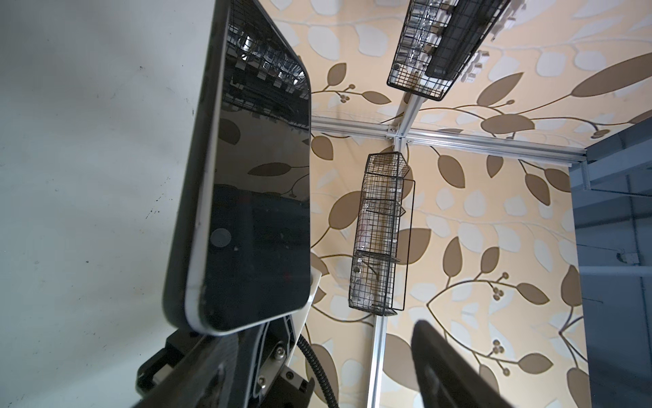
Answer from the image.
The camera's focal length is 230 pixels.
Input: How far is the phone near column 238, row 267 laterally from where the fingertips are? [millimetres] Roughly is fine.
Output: left 32 mm
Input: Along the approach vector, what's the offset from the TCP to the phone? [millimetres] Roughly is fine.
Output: 5 mm
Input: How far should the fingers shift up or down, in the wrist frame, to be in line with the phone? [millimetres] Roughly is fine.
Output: up 30 mm
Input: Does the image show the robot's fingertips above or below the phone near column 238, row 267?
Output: below
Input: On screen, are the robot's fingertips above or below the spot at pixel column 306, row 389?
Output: above
